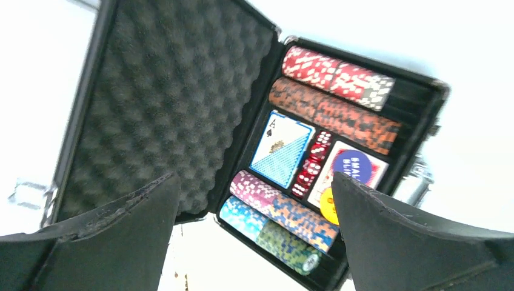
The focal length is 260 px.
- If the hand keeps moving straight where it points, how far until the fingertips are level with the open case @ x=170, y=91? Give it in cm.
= 14.0
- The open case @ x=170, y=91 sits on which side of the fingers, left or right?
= left
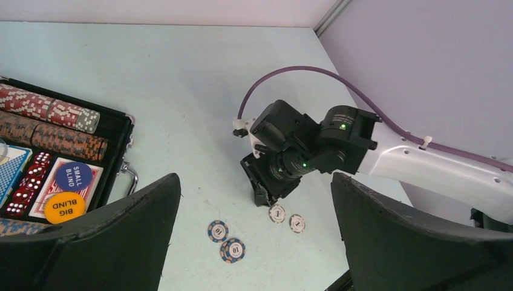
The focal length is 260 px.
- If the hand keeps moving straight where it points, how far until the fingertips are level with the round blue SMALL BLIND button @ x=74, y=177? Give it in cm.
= 13.3
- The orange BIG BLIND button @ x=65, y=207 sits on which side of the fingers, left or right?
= left
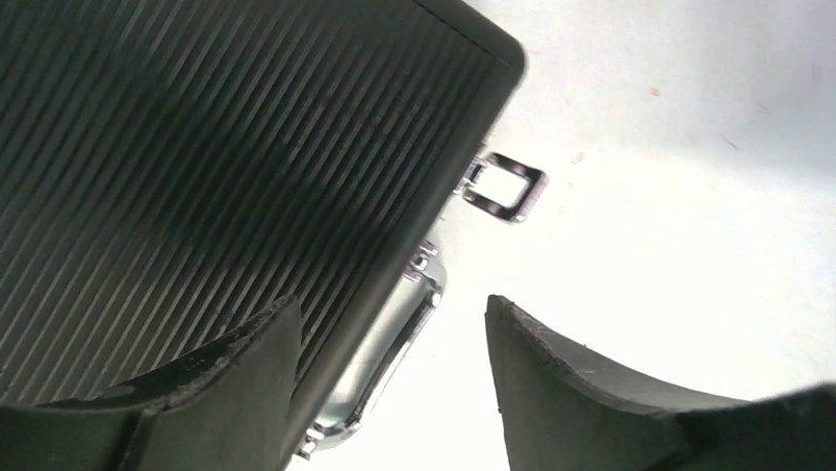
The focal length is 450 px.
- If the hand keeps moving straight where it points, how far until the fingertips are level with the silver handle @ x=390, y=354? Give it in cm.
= 3.0
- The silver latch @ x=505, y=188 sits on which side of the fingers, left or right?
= right
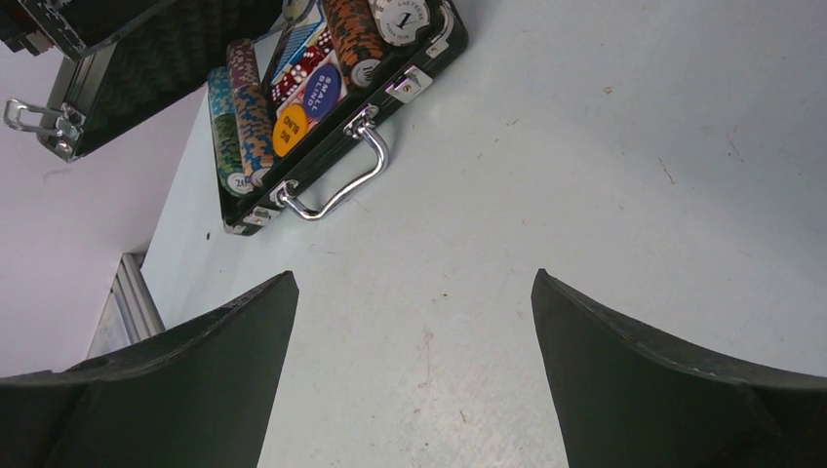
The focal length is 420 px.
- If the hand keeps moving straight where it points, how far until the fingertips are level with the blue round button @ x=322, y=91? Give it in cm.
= 23.7
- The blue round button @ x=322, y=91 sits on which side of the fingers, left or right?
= left
